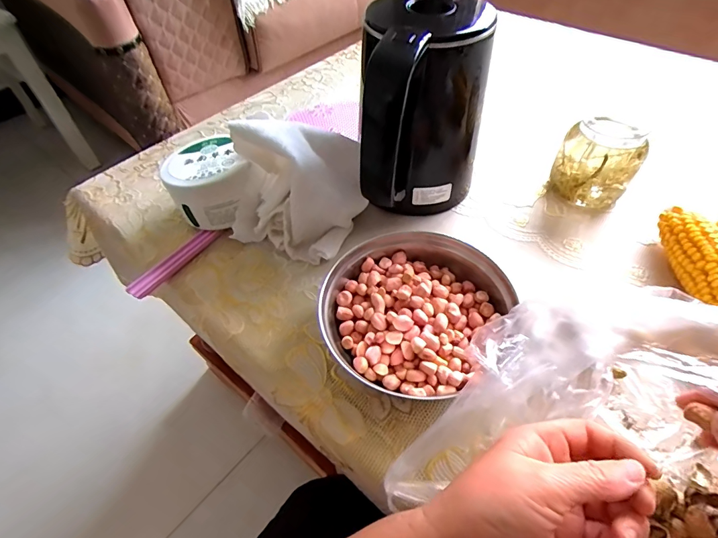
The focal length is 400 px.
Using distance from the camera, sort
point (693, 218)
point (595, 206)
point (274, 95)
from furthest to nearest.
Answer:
point (274, 95), point (595, 206), point (693, 218)

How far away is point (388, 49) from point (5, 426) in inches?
51.69

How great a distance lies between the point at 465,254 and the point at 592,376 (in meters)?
0.125

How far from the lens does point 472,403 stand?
22.8 centimetres

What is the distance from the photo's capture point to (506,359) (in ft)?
0.773

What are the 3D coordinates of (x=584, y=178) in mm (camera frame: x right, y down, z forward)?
(226, -90, 397)

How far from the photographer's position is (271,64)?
3.779 feet

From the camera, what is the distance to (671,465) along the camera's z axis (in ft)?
0.842

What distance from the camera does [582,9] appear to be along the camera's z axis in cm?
116.3

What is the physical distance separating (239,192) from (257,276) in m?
0.086

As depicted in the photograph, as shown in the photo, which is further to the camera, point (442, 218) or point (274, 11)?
point (274, 11)

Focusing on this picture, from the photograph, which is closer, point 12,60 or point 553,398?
point 553,398

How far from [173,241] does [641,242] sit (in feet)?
1.563

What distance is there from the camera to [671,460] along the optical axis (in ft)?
0.848

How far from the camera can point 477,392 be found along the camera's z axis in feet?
0.749

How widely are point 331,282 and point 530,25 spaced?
1.935 ft

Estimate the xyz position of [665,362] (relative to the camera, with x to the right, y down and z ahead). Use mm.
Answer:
(162, 49, 209)

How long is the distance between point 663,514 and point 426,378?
152 millimetres

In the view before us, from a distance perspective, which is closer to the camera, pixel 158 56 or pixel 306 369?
pixel 306 369

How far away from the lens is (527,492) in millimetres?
194

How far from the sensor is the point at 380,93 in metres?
0.307

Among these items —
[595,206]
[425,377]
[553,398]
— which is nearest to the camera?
[553,398]

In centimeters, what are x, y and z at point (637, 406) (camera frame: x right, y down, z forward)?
(20.0, 9.9, 28.4)
